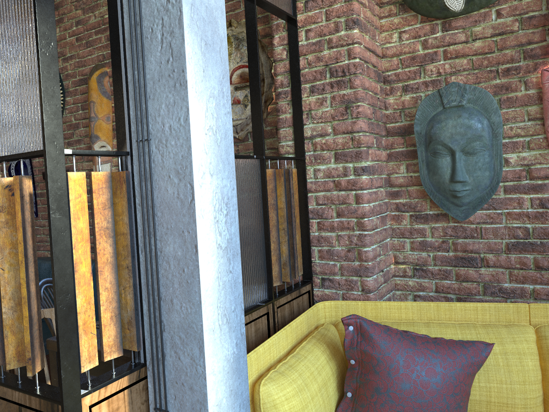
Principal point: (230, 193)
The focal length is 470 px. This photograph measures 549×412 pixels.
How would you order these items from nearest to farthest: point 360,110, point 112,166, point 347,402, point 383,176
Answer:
point 347,402, point 360,110, point 383,176, point 112,166

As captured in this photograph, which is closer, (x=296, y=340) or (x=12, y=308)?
(x=12, y=308)

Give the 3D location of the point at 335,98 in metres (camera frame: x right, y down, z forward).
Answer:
(0.49, -0.44, 2.17)

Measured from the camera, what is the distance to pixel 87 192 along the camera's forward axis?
3.71 metres

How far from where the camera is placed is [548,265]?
2.05 m

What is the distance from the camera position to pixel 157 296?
1.28 m

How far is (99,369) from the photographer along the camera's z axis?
5.92 ft

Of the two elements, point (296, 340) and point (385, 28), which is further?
point (385, 28)

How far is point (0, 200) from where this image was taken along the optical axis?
48.2 inches

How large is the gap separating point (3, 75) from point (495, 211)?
207 cm

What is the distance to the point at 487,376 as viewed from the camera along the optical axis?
1.76 metres

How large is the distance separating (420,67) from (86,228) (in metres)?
1.84

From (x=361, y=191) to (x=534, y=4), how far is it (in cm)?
108

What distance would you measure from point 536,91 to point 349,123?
0.80 m

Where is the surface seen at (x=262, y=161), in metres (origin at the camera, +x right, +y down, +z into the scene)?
(0.14, -0.13, 1.94)

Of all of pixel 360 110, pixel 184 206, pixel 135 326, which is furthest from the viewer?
pixel 360 110

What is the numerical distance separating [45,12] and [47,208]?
46cm

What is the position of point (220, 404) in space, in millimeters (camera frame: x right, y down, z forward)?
(-24, 555, 1243)

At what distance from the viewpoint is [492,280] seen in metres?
2.17

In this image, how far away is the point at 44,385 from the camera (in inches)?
47.7

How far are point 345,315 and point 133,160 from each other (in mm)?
1300

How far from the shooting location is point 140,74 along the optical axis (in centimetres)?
128
